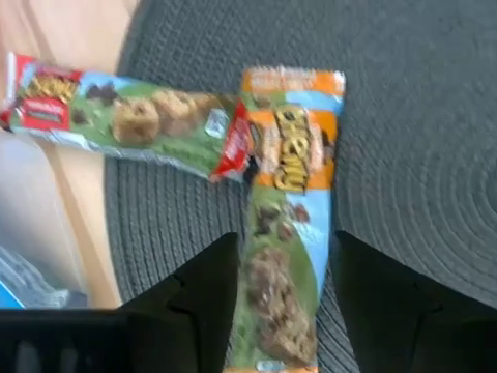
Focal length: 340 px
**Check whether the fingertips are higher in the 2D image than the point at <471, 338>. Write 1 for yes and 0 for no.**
1

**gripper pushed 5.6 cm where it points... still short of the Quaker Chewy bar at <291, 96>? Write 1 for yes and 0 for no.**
0

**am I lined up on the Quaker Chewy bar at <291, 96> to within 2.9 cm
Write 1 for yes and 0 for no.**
0

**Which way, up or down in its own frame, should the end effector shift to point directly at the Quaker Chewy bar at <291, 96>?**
up

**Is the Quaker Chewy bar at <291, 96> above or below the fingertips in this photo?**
above

